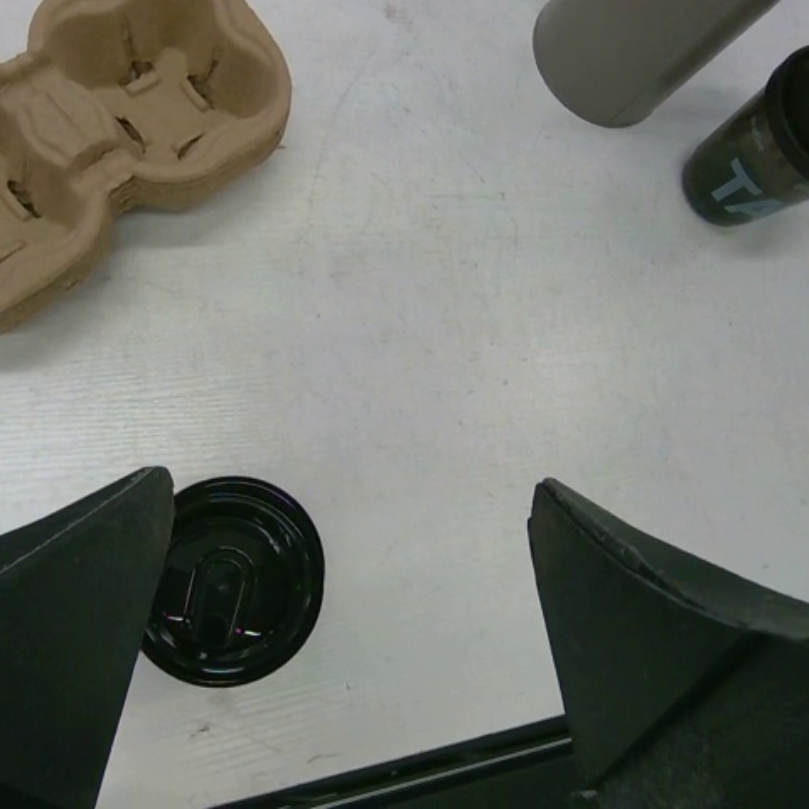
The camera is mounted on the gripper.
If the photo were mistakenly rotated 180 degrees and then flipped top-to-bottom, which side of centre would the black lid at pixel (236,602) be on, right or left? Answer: right
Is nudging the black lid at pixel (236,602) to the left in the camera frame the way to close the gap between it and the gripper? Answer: no
